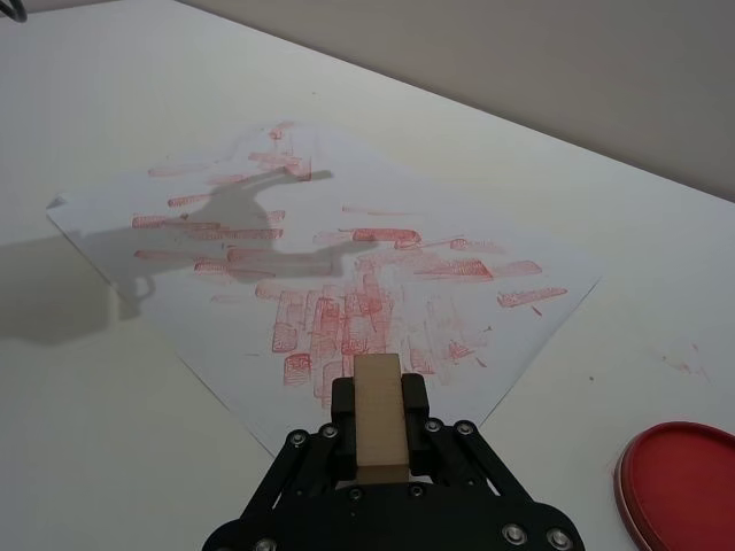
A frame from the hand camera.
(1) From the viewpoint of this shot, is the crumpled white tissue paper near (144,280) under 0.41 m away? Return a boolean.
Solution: no crumpled white tissue paper in this image
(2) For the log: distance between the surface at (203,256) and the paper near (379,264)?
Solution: about 0.101 m
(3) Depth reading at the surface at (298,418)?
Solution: about 0.185 m
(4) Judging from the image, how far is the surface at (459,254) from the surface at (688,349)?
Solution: about 0.124 m
